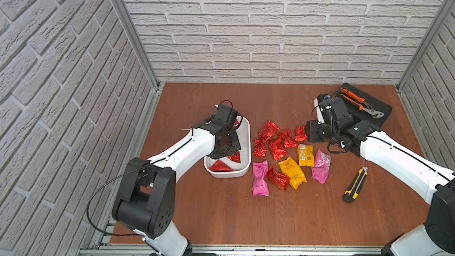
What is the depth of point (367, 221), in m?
0.848
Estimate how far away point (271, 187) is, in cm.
91.3
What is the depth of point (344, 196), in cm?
88.9
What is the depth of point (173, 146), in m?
0.559
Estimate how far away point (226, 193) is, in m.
0.899
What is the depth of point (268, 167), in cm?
92.3
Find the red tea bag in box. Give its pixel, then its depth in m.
(269, 130), 1.036 m
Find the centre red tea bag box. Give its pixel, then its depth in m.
(276, 146), 0.987 m
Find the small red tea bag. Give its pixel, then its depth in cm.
(281, 181), 89.2 cm
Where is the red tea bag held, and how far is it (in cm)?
(259, 150), 97.9 cm
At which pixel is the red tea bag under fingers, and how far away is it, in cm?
(285, 135), 102.1 cm
